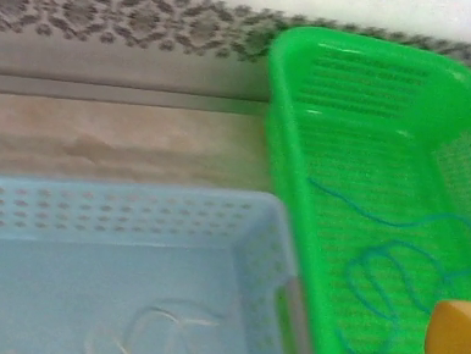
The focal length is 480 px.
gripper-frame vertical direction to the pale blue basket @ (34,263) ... down
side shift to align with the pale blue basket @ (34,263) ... 4.5 inches left
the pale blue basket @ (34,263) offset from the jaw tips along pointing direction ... 8.6 inches
